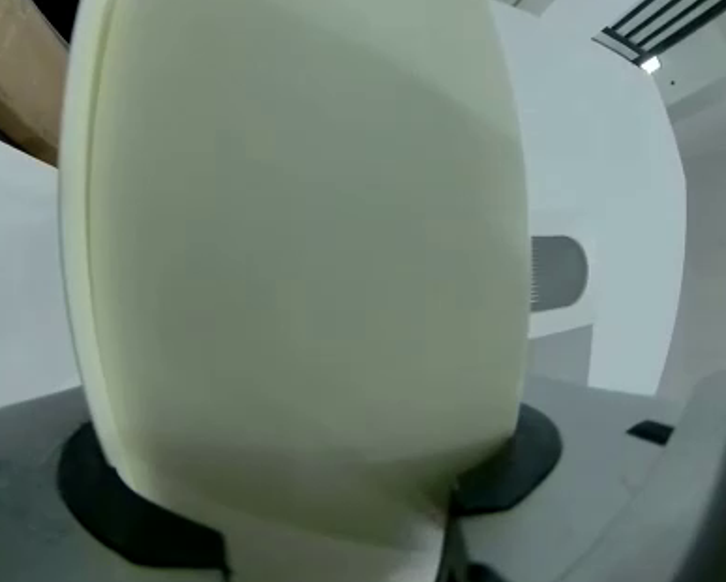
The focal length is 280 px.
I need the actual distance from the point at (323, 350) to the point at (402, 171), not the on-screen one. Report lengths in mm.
44 mm
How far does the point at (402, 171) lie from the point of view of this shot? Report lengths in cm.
6.0 cm
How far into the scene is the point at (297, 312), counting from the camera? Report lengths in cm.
6.1 cm
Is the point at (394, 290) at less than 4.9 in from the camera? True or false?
true
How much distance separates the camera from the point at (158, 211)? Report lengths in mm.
48 mm
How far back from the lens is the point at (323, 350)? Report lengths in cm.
6.5 cm
